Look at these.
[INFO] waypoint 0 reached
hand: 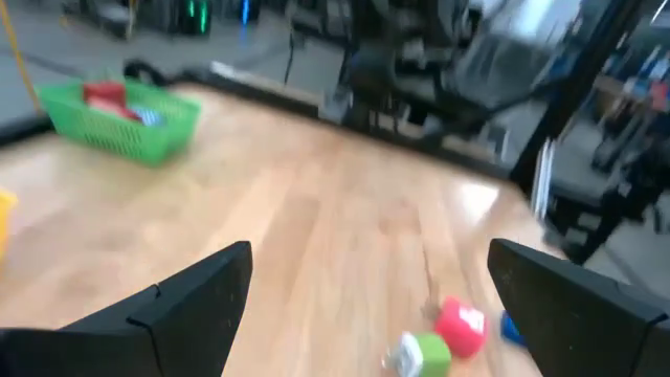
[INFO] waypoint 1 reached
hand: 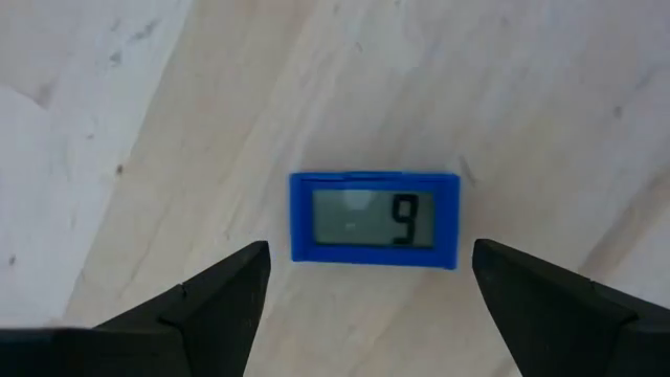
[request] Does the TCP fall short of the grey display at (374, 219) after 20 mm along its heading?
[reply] Yes.
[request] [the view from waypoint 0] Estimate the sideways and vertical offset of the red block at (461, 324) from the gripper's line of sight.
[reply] Right: 98 mm; down: 156 mm.
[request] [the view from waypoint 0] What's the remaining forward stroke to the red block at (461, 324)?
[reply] 143 mm.
